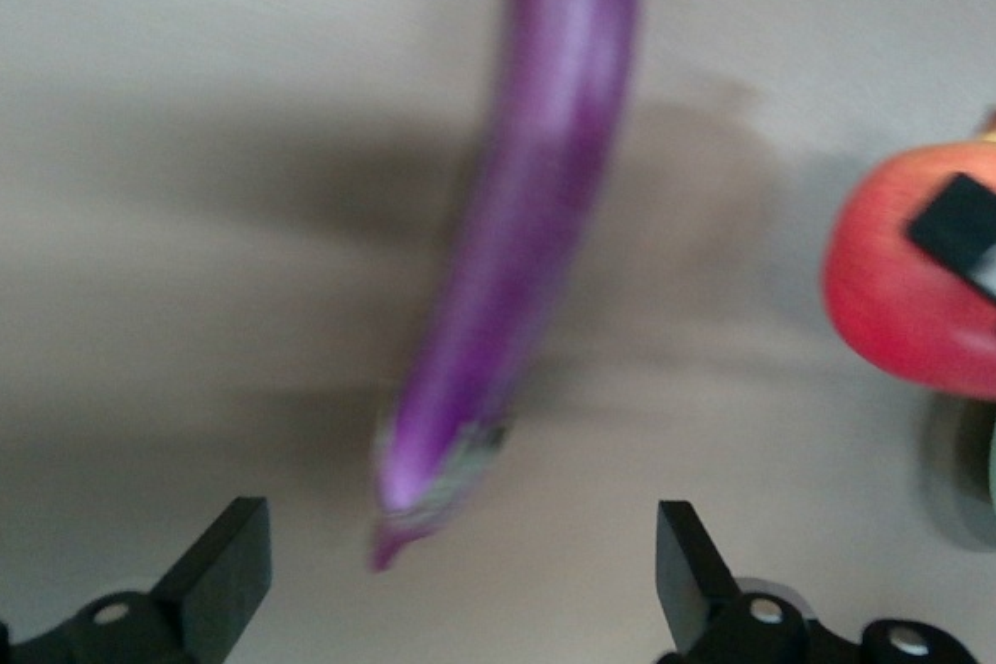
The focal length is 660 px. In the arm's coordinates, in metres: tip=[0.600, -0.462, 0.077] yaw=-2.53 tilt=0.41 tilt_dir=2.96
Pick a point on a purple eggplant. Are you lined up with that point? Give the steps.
Purple eggplant: pixel (566, 54)
Where the gripper would land: (428, 409)
Gap right in the picture ~ 0.047 m
Gap up in the picture ~ 0.105 m
Picture right, in the arm's axes = (cos(yaw), sin(yaw)) = (cos(-2.53), sin(-2.53)) = (-0.819, -0.574)
Picture up, in the arm's axes = (-sin(yaw), cos(yaw)) = (0.574, -0.819)
Move = gap right * picture right + gap up * picture up = 0.047 * (-0.819, -0.574) + 0.105 * (0.574, -0.819) = (0.022, -0.113) m
Goal = tip + move = (0.600, -0.462) + (0.022, -0.113) = (0.622, -0.575) m
Distance to move = sqrt(0.022**2 + (-0.113)**2) = 0.115 m
Lined up (within 0.02 m)? 0.115 >= 0.02, so no
